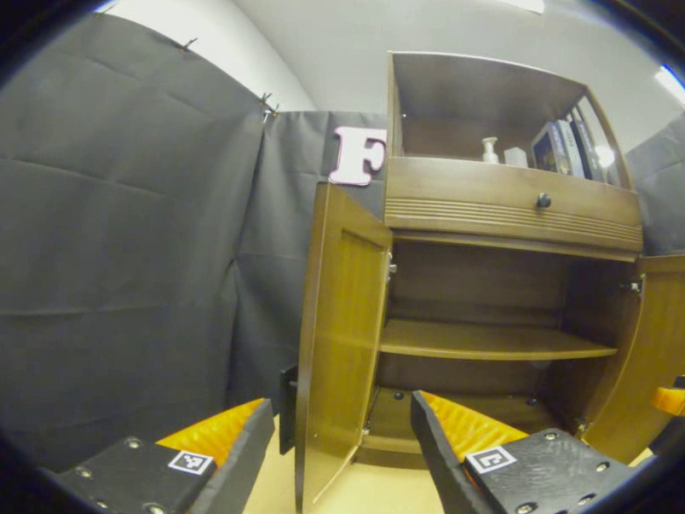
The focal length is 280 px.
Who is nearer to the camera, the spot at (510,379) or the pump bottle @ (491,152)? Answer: The pump bottle @ (491,152)
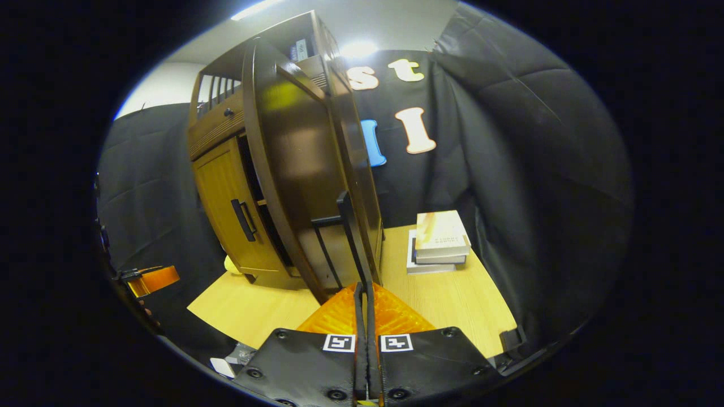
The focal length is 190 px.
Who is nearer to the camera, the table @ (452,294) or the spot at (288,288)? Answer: The table @ (452,294)
